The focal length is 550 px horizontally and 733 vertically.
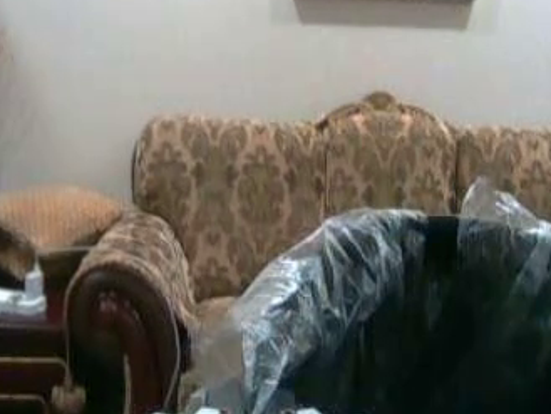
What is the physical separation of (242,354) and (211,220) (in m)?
1.84

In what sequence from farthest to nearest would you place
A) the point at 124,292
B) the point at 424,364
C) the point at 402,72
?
the point at 402,72 > the point at 124,292 > the point at 424,364

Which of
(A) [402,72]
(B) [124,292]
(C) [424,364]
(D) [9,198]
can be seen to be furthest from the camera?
(A) [402,72]

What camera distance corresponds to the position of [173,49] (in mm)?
2267

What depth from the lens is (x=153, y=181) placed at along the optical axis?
200.7 cm

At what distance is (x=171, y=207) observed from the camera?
200.5 centimetres

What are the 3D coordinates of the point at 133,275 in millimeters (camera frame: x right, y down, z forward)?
(-393, 140, 1464)

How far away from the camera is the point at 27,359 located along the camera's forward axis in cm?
151.5

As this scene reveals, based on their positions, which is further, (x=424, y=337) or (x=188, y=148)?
(x=188, y=148)

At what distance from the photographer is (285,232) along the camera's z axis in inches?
80.72

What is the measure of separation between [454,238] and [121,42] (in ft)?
7.10

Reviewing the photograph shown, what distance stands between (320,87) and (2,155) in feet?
4.50

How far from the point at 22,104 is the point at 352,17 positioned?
1.42 m

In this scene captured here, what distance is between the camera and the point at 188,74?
228.5cm

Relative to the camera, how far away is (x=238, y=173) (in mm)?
2049

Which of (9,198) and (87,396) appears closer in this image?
(87,396)

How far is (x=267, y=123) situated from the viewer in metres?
2.13

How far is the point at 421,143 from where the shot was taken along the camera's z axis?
2.17 meters

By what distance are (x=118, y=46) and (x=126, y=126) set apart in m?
0.25

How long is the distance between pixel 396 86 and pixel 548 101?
677 mm

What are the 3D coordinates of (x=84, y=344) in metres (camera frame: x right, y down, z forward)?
(-0.535, 0.287, 1.472)

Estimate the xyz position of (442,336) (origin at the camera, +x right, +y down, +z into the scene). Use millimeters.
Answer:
(78, 45, 264)

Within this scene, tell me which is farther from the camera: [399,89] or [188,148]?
[399,89]
